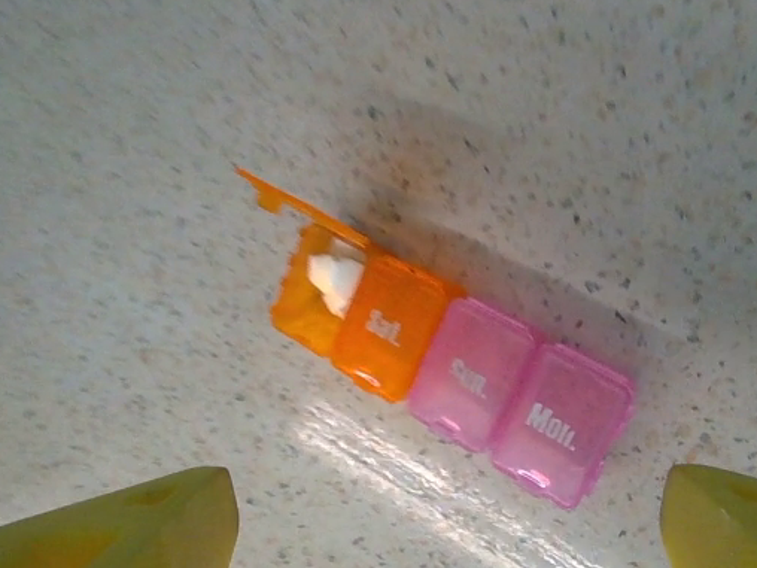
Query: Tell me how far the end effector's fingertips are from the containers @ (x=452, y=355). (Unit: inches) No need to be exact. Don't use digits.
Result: Three inches
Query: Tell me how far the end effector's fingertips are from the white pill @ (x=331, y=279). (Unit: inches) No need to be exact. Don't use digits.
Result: Four inches
